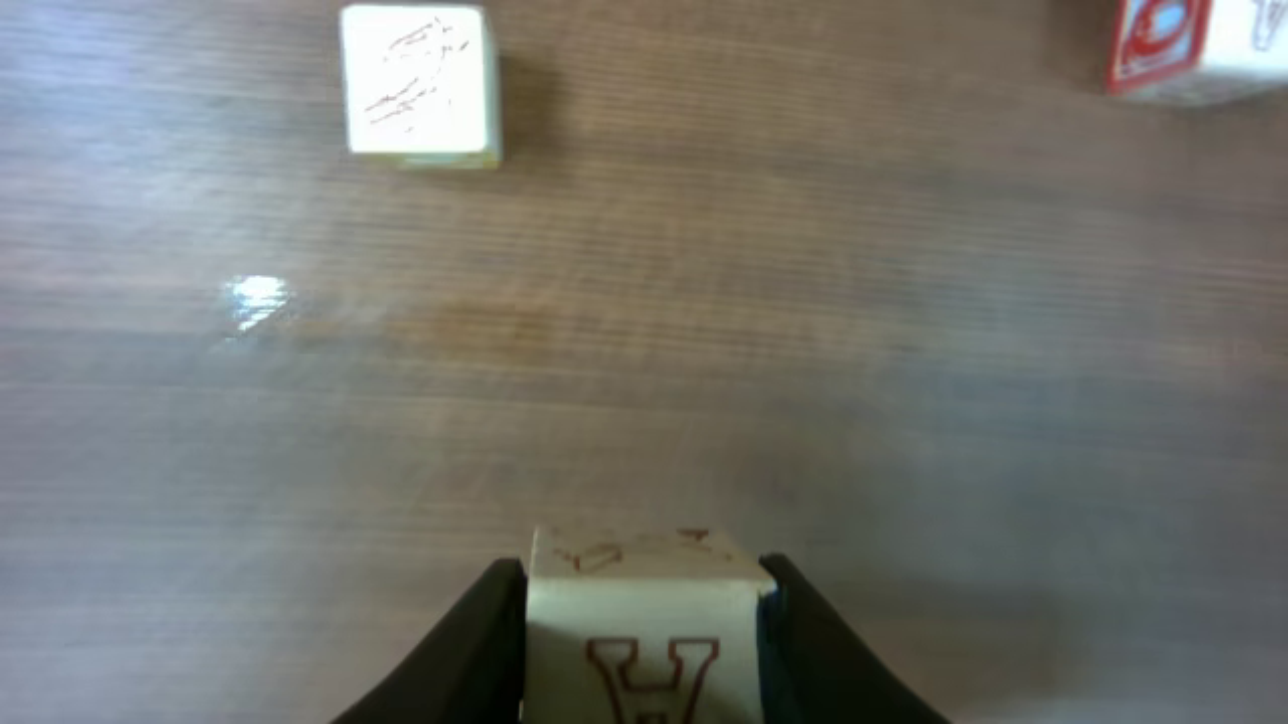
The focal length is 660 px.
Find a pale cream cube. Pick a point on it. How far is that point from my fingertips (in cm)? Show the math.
Where the fingertips would meet: at (639, 594), depth ≈ 9.5 cm
Pale cream cube: at (423, 73), depth ≈ 14.3 cm
Ahead = object depth − fingertip depth = 14.3 − 9.5 = 4.8 cm
Right of the fingertips ≈ -4.8 cm
Down from the fingertips ≈ -9.8 cm
Total distance = √(ahead² + right² + down²) = √(4.8² + (-4.8)² + (-9.8)²) = 11.9 cm
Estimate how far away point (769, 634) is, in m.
0.078
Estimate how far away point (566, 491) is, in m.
0.192
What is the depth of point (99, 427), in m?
0.175
